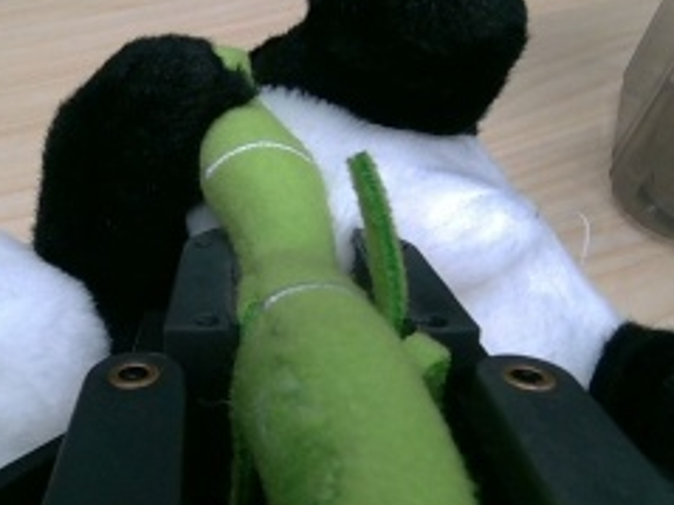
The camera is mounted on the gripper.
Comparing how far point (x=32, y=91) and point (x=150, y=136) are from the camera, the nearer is point (x=150, y=136).
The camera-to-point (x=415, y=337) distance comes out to 0.084 m.
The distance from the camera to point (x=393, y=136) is 0.132 m.
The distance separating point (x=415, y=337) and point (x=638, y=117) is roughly 0.209 m.
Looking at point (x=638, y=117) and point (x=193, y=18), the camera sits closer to point (x=638, y=117).
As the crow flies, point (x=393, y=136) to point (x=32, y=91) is 0.209 m.
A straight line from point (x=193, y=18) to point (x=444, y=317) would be 0.283 m long.
